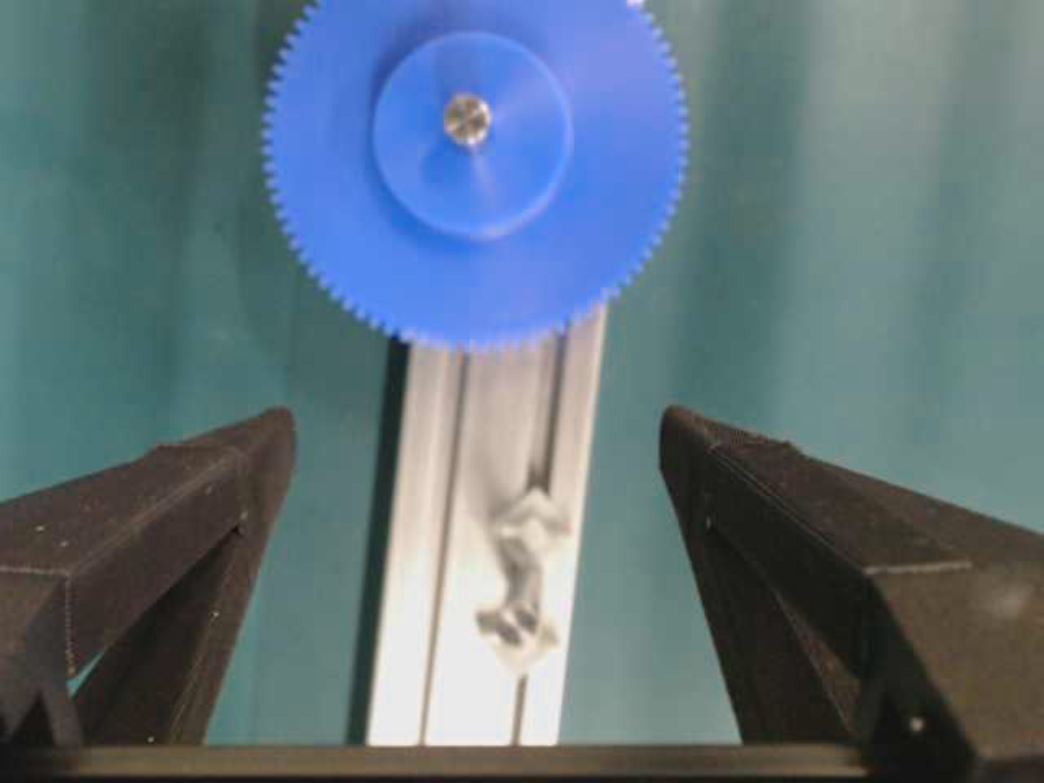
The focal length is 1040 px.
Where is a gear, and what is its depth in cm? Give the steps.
Position in the image: (475, 269)
Endpoints: (268, 174), (684, 174)
Size in pixels = 684 - 268 = 416 px
Actual size: about 11.2 cm
Distance from the camera = focal length * actual size / size in pixels = 1040 * 11.2 / 416 = 28.0 cm
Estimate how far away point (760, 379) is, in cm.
32.9
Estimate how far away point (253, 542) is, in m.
0.15
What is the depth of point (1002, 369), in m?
0.33
